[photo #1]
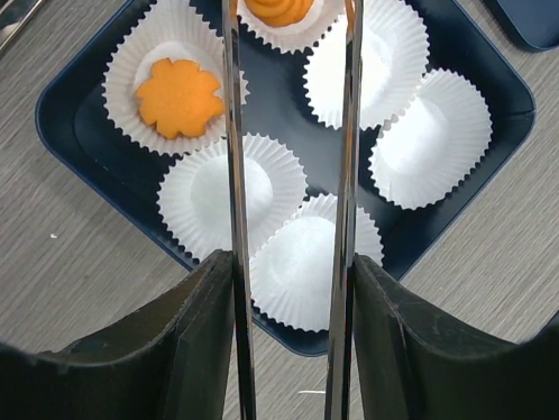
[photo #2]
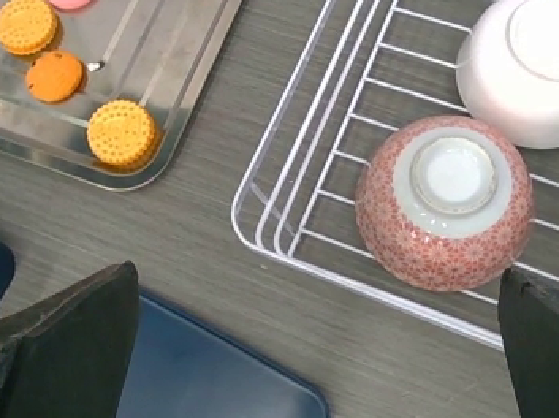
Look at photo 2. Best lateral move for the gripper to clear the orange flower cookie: right.
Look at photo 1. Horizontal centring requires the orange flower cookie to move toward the right.
